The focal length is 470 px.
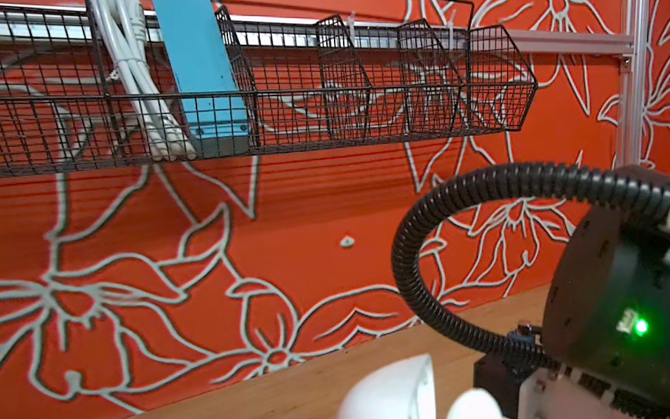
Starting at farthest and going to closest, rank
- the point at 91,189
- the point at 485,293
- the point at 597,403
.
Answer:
the point at 485,293, the point at 91,189, the point at 597,403

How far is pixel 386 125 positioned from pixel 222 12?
23.8 centimetres

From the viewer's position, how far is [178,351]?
65.6cm

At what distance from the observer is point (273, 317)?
684 mm

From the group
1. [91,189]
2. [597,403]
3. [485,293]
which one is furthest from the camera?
[485,293]

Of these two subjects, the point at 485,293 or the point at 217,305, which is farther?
the point at 485,293

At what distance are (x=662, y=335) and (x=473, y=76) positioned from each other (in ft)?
2.097

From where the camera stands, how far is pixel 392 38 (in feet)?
2.115

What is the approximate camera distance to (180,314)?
2.138ft

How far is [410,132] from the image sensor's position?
0.679 meters

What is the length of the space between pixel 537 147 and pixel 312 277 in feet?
1.417

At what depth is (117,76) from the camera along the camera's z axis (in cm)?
49.7

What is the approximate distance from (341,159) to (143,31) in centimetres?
25.8

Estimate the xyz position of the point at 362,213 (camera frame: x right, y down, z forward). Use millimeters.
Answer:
(46, 6, 704)

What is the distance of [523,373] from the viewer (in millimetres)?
215

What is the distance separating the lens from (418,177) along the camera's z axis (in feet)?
2.370

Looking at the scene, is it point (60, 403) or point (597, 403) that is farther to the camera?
point (60, 403)

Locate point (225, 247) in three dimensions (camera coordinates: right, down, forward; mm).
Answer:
(-125, 47, 656)

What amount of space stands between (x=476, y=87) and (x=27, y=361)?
2.033ft

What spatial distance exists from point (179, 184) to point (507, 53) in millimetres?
490

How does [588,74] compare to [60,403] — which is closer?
[60,403]

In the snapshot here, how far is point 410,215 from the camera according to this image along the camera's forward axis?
165mm

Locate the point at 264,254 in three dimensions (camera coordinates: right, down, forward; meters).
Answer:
(-0.082, 0.057, 0.672)
